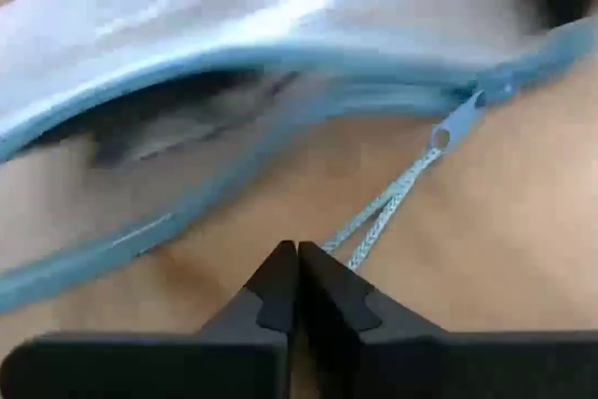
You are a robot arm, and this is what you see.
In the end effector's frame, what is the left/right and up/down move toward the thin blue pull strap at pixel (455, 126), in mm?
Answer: 49 mm to the right, then 38 mm up.
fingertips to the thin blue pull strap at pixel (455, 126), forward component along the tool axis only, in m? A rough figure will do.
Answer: Around 0.02 m.
